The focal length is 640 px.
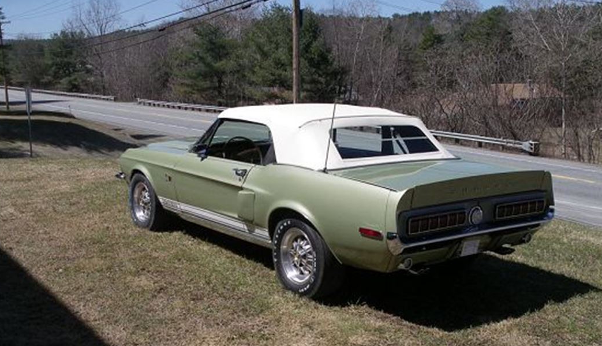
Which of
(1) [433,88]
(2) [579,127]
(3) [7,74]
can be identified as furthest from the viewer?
(3) [7,74]

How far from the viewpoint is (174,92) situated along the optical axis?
6298 centimetres

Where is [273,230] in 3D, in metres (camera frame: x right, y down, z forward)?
(-0.23, 0.47, 5.27)

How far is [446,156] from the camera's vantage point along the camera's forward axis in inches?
227

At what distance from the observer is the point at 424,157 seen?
18.5 feet

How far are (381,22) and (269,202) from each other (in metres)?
59.4

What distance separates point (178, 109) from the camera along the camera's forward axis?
52380mm

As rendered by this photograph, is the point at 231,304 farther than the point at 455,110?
No

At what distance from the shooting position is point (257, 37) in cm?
5053

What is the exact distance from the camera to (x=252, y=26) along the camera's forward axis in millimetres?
56134

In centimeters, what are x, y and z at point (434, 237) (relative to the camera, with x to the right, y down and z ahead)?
(92, 44, 437)

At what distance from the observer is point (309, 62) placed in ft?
148

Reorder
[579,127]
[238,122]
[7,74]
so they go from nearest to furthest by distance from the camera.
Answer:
[238,122] → [579,127] → [7,74]

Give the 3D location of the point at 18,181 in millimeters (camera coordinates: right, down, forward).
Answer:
(-4617, 132, 10403)

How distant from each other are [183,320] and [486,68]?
30693mm

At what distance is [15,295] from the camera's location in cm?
498

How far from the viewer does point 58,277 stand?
5400 mm

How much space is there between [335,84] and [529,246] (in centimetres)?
4040

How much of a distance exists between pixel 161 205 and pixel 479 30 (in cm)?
5448

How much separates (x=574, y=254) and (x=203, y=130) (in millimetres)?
27387

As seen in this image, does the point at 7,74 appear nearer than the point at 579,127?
No

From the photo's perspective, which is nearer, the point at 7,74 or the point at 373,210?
the point at 373,210

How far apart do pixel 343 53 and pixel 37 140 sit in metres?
39.9
